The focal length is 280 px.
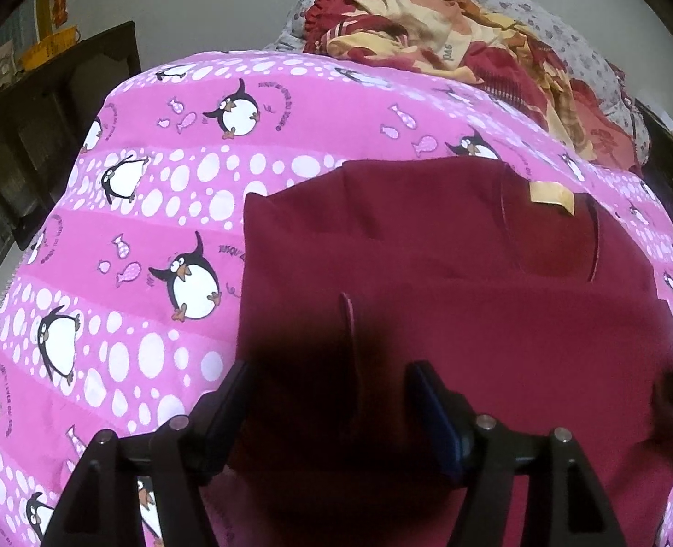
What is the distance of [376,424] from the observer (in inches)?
4.16

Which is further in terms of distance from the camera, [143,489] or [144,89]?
[144,89]

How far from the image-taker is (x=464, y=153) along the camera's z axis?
0.183 meters

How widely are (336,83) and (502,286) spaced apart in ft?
0.615

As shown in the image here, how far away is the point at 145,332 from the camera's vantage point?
5.33 inches

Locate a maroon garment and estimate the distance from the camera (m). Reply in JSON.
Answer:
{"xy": [453, 277], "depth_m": 0.149}

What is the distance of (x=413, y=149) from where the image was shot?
0.183 meters

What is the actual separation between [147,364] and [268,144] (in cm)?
16.5

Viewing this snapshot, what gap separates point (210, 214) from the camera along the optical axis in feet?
0.582

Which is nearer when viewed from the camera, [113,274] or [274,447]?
[274,447]

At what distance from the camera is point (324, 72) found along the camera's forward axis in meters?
0.193

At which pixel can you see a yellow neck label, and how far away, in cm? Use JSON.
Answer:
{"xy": [551, 195], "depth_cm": 16.3}

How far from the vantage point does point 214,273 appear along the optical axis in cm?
16.1

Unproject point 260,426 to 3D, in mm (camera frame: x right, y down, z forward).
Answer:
(-34, 67, 108)

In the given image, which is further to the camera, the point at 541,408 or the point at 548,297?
the point at 548,297

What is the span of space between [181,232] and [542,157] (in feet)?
1.079

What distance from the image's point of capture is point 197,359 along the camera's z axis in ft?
0.442

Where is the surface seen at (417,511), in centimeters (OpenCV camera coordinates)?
(3.6, 10.3, 8.7)

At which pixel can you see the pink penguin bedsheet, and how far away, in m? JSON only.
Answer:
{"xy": [154, 221], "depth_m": 0.170}

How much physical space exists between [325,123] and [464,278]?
5.48 inches
